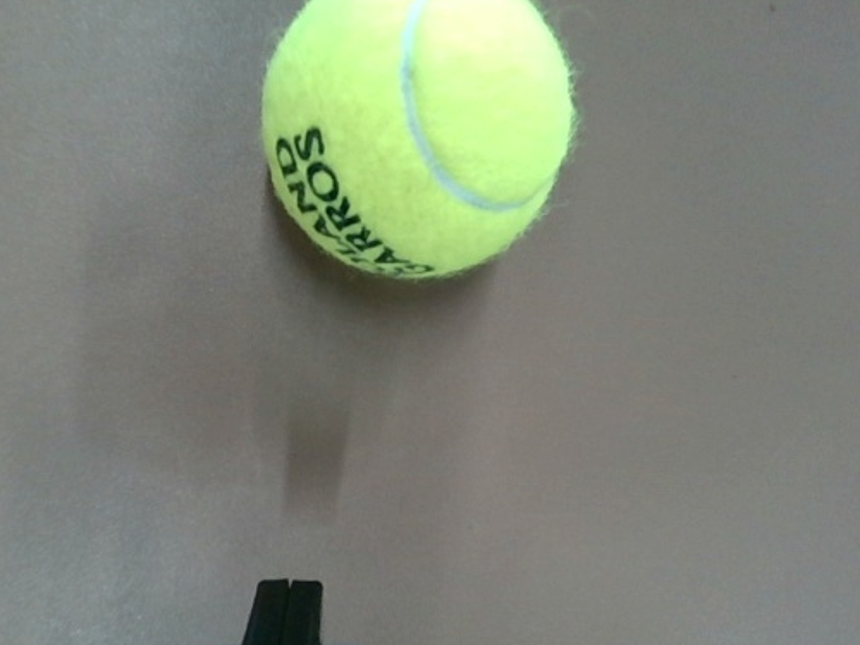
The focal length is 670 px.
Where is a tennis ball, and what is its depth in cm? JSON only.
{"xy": [420, 116], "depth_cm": 12.2}
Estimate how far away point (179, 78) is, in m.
0.17
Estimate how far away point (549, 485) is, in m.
0.21
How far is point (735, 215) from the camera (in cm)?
20.4
